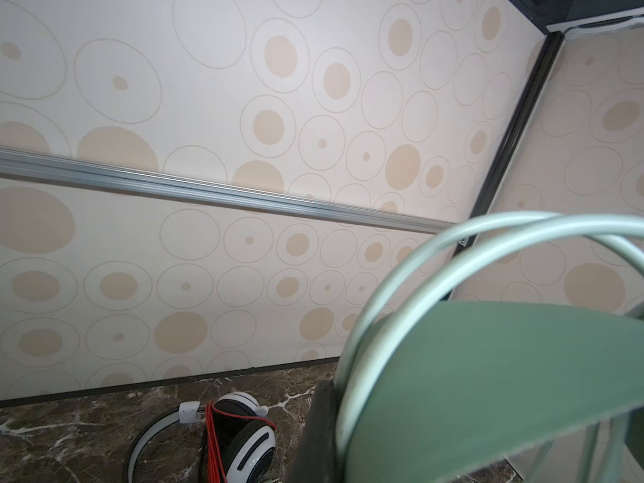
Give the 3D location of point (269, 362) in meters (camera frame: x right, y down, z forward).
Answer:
(-0.141, 0.308, 0.753)

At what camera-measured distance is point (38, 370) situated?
0.548m

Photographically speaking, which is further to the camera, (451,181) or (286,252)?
(451,181)

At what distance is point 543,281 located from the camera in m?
0.644

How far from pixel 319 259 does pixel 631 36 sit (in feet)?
2.693

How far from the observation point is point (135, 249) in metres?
0.528

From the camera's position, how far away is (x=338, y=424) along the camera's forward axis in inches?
2.77

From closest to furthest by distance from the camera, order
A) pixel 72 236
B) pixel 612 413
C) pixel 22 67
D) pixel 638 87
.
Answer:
1. pixel 612 413
2. pixel 22 67
3. pixel 72 236
4. pixel 638 87

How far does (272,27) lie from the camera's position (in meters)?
0.462

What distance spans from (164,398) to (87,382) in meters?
0.154

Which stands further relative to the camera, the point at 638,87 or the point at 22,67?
the point at 638,87

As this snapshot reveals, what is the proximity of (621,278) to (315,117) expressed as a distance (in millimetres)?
702

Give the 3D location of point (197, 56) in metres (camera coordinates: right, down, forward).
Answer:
(-0.195, -0.275, 0.444)

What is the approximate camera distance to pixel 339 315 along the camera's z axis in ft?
2.584

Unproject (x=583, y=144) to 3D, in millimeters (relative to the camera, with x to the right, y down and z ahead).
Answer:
(617, -213, 593)

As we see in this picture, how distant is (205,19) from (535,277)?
2.844 ft

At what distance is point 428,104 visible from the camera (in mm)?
617

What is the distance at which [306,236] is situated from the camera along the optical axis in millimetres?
646

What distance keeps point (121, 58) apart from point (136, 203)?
0.207m

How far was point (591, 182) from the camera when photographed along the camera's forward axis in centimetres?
57.3

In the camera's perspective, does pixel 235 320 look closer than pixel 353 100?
No

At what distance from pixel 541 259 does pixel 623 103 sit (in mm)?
352

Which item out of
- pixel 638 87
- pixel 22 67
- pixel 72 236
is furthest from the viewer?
pixel 638 87
